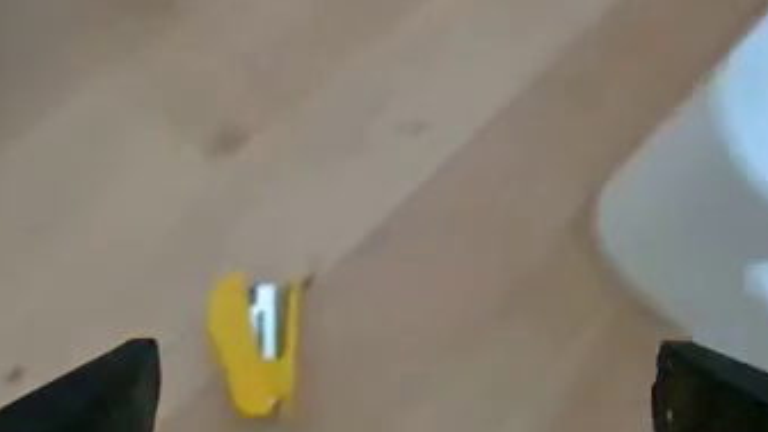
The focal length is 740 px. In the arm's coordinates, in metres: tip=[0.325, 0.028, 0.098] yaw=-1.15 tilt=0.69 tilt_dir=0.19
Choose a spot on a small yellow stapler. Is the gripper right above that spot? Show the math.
Small yellow stapler: at (254, 346)
Spot straight below the gripper: (301, 417)
Offset right in the image: about -0.015 m
Offset up in the image: about 0.018 m
Image right, in the arm's axes = (cos(yaw), sin(yaw)) = (cos(-1.15), sin(-1.15)) = (0.408, -0.913)
Image up, in the arm's axes = (-sin(yaw), cos(yaw)) = (0.913, 0.408)
Move = offset right * image right + offset up * image up = -0.015 * (0.408, -0.913) + 0.018 * (0.913, 0.408) = (0.010, 0.021) m
New position = tip + move = (0.325, 0.028) + (0.010, 0.021) = (0.335, 0.049) m
Distance to move = sqrt(0.010^2 + 0.021^2) = 0.023 m
Lined up (within 0.02 m)? 0.023 >= 0.02, so no
